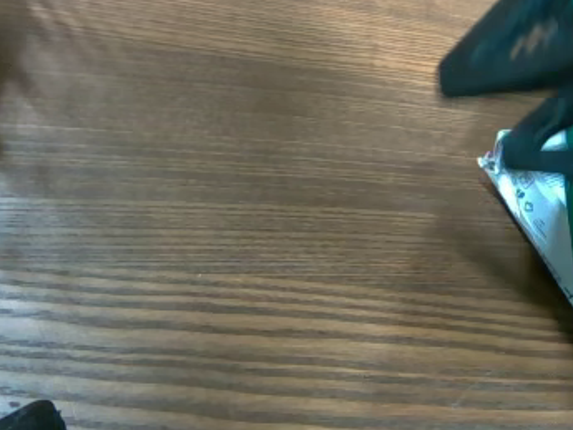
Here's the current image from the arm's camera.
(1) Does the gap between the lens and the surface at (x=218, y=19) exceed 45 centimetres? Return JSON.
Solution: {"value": false}
